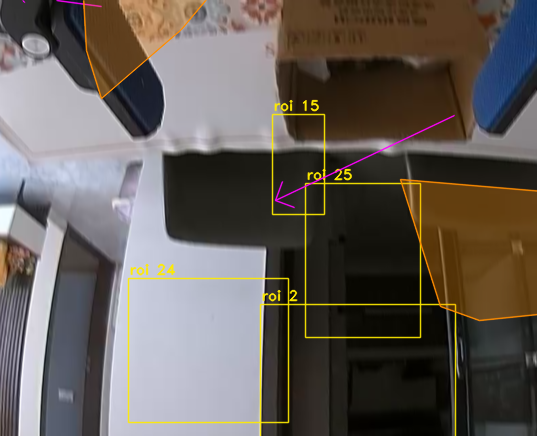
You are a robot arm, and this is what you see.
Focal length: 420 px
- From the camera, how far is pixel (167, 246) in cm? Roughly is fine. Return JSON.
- {"estimate_cm": 169}
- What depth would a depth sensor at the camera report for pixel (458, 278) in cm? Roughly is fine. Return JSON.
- {"estimate_cm": 159}
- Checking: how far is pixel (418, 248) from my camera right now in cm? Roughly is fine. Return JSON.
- {"estimate_cm": 303}
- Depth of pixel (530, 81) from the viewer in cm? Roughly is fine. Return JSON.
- {"estimate_cm": 8}
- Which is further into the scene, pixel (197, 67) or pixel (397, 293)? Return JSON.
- {"estimate": "pixel (397, 293)"}
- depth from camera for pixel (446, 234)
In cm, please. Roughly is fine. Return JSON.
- {"estimate_cm": 167}
